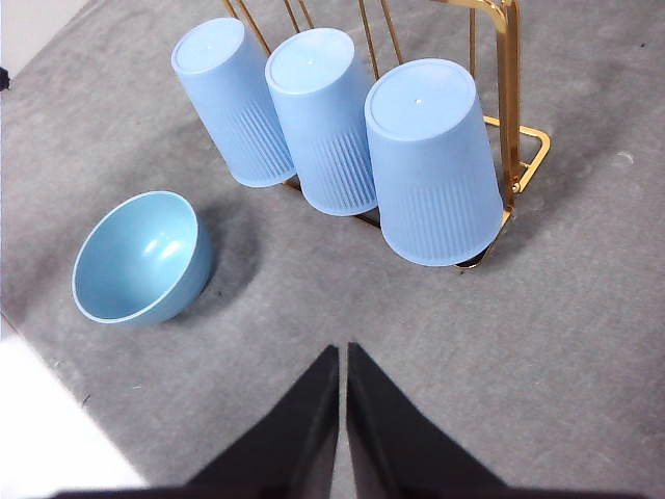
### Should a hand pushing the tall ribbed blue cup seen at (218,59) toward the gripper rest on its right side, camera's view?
no

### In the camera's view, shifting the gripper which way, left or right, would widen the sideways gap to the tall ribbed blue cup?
right

